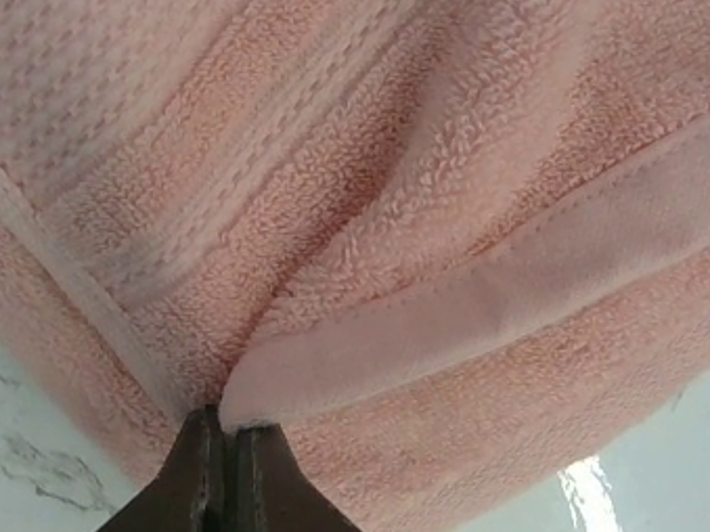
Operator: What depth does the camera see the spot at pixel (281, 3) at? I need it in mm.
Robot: Around 131 mm.
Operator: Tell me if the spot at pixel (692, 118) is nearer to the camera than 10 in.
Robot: yep
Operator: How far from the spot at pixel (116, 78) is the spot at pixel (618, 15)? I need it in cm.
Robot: 8.1 cm
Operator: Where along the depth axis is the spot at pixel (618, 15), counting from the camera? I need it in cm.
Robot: Somewhere near 14.1 cm.
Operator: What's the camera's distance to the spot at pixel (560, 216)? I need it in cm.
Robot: Maybe 14.7 cm.
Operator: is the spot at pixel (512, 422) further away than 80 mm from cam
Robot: yep
